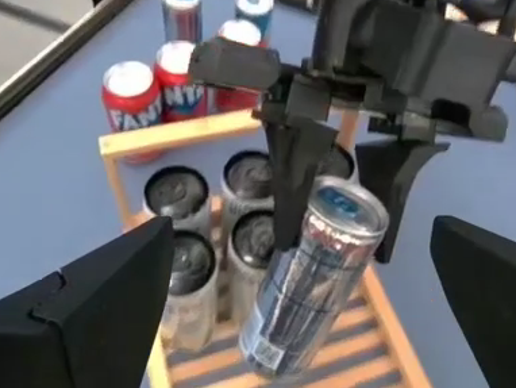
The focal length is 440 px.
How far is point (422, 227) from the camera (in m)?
0.555
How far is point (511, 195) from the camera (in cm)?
59.4
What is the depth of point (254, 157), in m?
0.400
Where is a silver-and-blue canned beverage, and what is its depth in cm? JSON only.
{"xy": [301, 284], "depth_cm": 22.7}
